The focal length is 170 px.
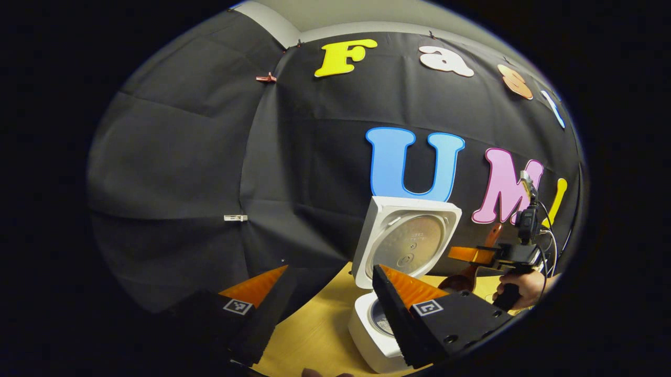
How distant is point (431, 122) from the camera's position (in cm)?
43.7

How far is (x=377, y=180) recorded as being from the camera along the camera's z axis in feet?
1.807

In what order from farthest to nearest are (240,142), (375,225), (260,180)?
(260,180)
(240,142)
(375,225)

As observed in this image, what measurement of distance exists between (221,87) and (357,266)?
80.4 cm

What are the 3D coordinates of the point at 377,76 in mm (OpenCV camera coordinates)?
(158, -496, 473)

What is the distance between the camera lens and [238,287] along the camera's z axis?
0.288 feet

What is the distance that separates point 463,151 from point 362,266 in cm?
49.1

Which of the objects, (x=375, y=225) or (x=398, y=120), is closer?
(x=375, y=225)

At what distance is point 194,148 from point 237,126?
0.674ft

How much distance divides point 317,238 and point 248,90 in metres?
0.815

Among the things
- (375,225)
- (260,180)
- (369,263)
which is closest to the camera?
(375,225)

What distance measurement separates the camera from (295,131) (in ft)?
2.090

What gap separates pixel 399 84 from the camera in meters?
0.451

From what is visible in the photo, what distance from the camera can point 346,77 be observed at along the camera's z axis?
1.697ft

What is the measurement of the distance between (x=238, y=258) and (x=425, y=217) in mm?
679

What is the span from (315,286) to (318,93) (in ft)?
3.173

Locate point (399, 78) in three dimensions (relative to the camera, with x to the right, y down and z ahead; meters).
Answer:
(0.236, -0.470, 0.444)

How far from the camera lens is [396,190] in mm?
531

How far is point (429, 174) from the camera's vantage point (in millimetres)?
478

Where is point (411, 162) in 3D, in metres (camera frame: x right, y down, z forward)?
(0.248, -0.111, 0.495)

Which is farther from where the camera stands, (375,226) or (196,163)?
(196,163)

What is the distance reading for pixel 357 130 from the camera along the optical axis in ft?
1.780

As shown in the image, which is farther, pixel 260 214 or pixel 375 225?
pixel 260 214
